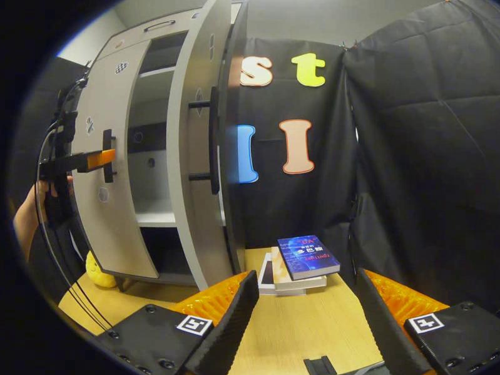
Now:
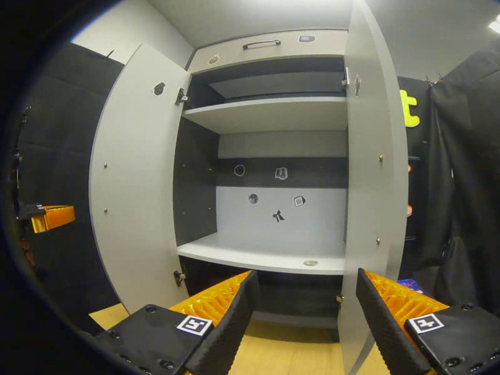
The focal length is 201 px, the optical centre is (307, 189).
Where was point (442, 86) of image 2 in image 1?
[355, 50]
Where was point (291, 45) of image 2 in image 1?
[184, 22]
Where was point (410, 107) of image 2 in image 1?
[317, 68]
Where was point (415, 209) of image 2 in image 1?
[318, 166]
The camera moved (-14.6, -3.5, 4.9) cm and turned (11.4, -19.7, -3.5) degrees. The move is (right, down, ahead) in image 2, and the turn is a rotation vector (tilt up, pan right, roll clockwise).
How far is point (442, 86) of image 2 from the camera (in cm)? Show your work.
In image 1: (355, 50)
Lens distortion: too large to triangulate
Estimated depth ≈ 79.3 cm
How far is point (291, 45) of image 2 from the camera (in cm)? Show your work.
In image 1: (184, 22)
Lens distortion: too large to triangulate
Estimated depth ≈ 39.8 cm
